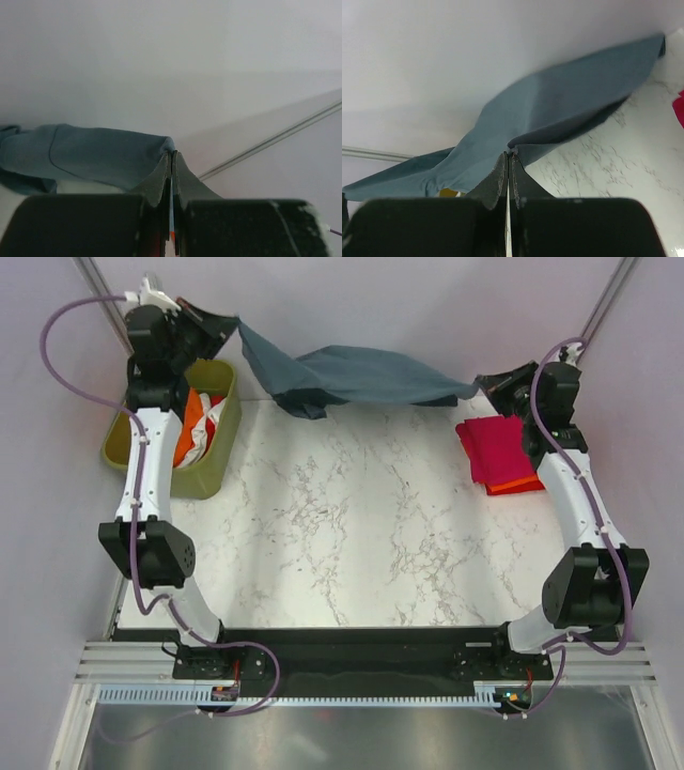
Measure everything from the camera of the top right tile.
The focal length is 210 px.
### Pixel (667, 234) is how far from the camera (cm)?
Looks like 34.4 cm.

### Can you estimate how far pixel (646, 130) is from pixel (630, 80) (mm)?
Close to 104 mm.

